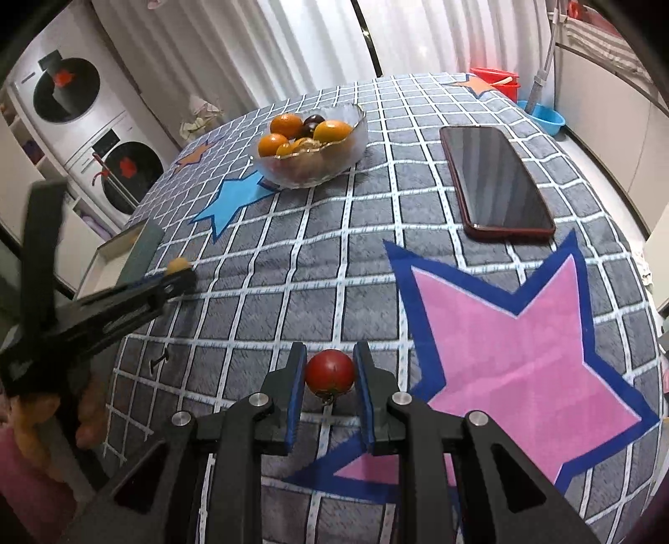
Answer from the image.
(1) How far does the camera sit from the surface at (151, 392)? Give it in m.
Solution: about 0.170 m
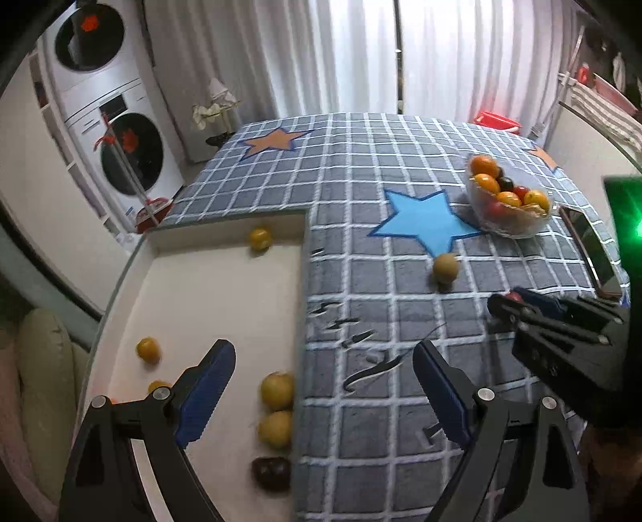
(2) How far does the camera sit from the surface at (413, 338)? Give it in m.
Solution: about 0.174 m
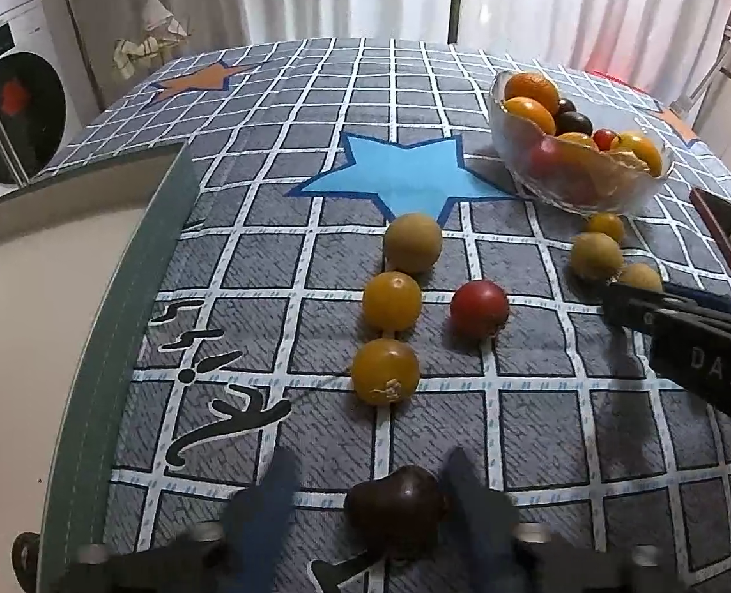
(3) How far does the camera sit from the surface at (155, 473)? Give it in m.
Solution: about 0.113 m
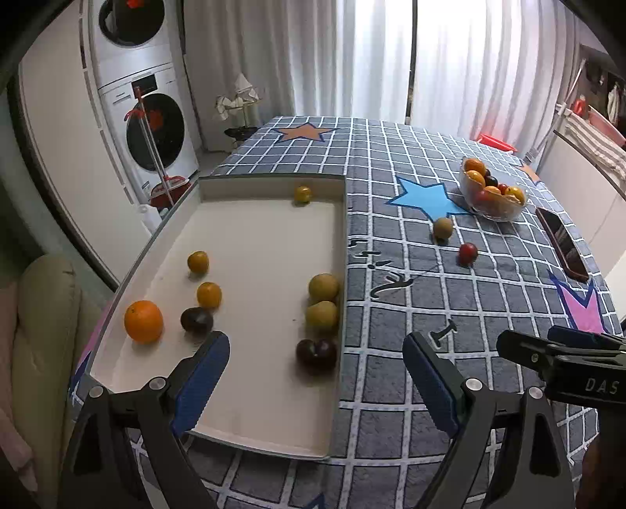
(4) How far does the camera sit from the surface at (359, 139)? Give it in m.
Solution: about 0.452 m
